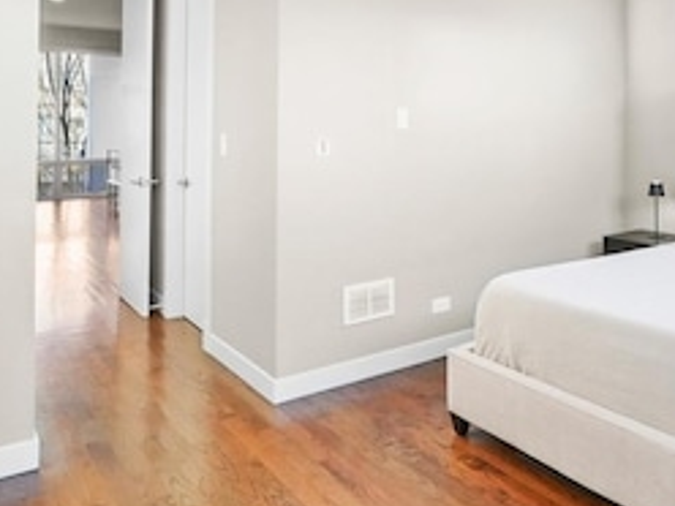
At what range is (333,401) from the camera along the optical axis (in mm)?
3317

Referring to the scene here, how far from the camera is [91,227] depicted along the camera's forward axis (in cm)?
913

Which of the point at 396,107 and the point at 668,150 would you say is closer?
the point at 396,107

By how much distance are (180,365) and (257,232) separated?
3.03 ft

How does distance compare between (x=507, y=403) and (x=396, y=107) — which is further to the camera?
(x=396, y=107)

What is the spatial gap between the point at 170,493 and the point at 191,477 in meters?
0.11

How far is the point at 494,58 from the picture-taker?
11.9 feet

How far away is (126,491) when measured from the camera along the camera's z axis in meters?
2.73

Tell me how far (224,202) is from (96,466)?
4.55 feet

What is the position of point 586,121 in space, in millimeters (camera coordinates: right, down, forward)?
(1612, -845, 4075)

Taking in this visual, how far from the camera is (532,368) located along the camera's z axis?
245 cm

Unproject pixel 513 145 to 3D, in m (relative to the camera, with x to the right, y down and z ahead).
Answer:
(1.03, -0.63, 3.78)

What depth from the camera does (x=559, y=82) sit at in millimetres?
3898

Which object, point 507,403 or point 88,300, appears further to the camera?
point 88,300

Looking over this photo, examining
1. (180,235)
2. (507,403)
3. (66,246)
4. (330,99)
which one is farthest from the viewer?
(66,246)

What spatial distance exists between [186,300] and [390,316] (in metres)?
1.69

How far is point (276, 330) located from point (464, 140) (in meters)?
1.35

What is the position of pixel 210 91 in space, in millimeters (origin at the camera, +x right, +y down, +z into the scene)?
(-669, -939, 3967)

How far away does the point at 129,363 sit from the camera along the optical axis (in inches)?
161

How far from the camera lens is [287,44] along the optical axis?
309cm

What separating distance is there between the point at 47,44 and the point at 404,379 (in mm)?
5881

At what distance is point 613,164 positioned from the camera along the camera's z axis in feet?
14.0

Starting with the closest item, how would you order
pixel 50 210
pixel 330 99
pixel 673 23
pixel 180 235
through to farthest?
pixel 330 99, pixel 673 23, pixel 180 235, pixel 50 210
